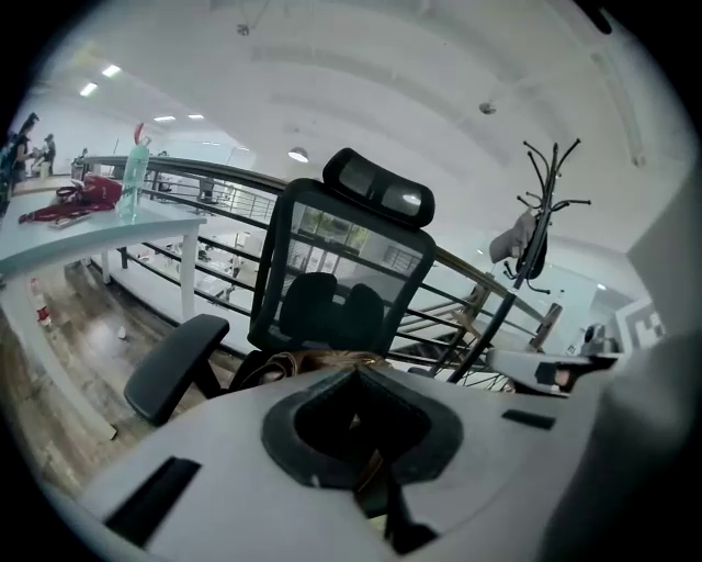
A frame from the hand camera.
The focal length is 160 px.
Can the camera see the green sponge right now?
No
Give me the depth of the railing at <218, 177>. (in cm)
Close to 61.5cm.
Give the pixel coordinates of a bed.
There isn't a bed in this view.
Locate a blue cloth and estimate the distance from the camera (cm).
I'd need a view that shows the blue cloth, and this one doesn't.
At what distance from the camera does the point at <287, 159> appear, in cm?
Depth: 370.9cm.
